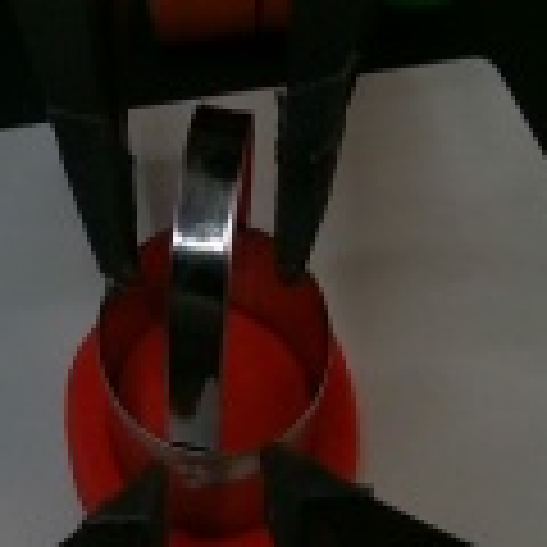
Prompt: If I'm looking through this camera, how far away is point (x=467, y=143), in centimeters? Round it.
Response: 27

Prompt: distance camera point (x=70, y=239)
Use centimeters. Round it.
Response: 23

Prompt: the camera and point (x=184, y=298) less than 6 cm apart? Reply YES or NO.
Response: NO

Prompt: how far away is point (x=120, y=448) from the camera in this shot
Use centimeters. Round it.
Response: 16

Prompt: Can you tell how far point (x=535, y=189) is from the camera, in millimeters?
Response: 261

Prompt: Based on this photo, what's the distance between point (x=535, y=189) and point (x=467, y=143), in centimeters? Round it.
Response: 3

